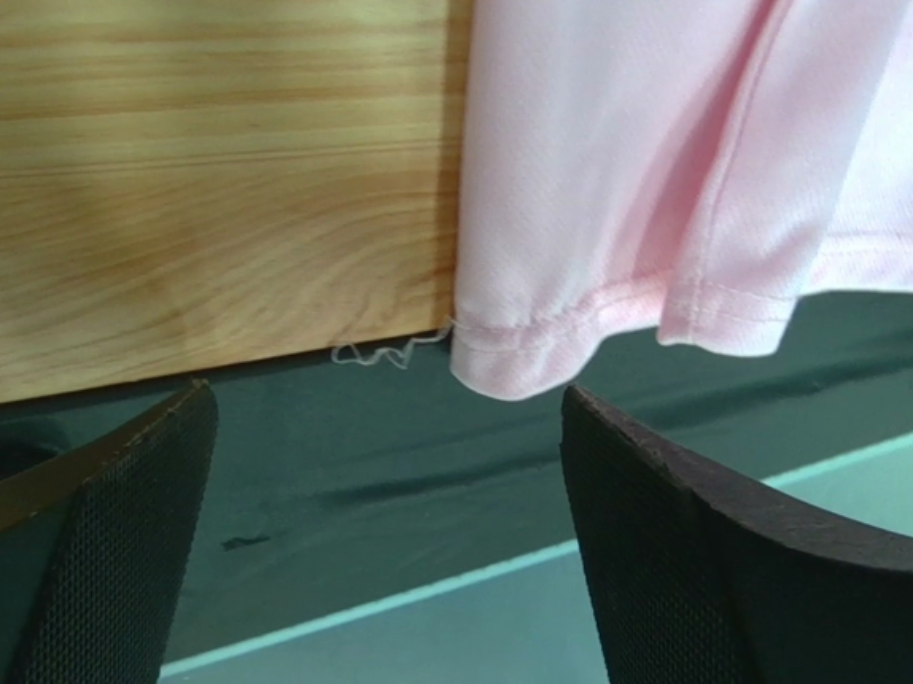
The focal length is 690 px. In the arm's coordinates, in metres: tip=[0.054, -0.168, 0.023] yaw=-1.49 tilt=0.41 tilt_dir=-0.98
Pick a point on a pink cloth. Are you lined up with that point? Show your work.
Pink cloth: at (764, 118)
Spot straight below the gripper: (349, 321)
Gap right in the picture: about 0.101 m
Gap up in the picture: about 0.042 m
Picture right, in the arm's axes = (cos(yaw), sin(yaw)) = (cos(-1.49), sin(-1.49)) = (0.081, -0.997)
Picture up, in the arm's axes = (-sin(yaw), cos(yaw)) = (0.997, 0.081)
Move = gap right * picture right + gap up * picture up = 0.101 * (0.081, -0.997) + 0.042 * (0.997, 0.081) = (0.050, -0.097) m
Goal = tip + move = (0.054, -0.168) + (0.050, -0.097) = (0.104, -0.265) m
Length of the move = sqrt(0.050^2 + (-0.097)^2) = 0.109 m
Lined up (within 0.02 m)? 0.109 >= 0.02, so no
